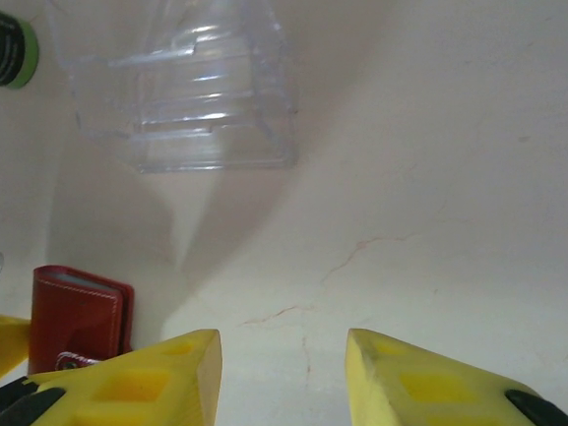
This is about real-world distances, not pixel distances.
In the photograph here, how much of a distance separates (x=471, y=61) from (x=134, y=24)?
19.5 centimetres

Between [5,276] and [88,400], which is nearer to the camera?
[88,400]

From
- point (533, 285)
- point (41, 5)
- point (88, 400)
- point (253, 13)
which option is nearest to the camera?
point (88, 400)

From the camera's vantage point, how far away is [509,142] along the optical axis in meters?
0.17

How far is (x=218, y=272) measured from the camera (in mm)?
228

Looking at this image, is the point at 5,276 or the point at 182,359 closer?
the point at 182,359

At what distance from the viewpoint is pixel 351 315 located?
20.3 cm

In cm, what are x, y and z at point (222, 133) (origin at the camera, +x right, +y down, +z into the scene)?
(-3.5, -4.6, 22.1)

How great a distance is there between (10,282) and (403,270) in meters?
0.29

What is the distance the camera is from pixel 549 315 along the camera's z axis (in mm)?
173

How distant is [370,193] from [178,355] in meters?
0.14

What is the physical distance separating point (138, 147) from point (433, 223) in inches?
7.05

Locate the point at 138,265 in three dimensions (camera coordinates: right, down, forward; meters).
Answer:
(-0.094, 0.034, 0.248)

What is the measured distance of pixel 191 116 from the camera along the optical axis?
0.23m

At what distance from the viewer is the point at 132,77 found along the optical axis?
0.24 m

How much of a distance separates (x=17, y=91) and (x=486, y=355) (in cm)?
34.1

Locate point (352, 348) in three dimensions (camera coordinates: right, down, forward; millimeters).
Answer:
(15, 30, 85)

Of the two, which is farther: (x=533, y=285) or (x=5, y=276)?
(x=5, y=276)

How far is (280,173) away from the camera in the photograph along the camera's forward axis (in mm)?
211

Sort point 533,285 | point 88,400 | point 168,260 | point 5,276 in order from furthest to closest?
point 5,276
point 168,260
point 533,285
point 88,400

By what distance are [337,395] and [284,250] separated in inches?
3.26

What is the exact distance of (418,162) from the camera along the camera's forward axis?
0.614 feet

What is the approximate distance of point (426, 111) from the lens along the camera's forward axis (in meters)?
0.18
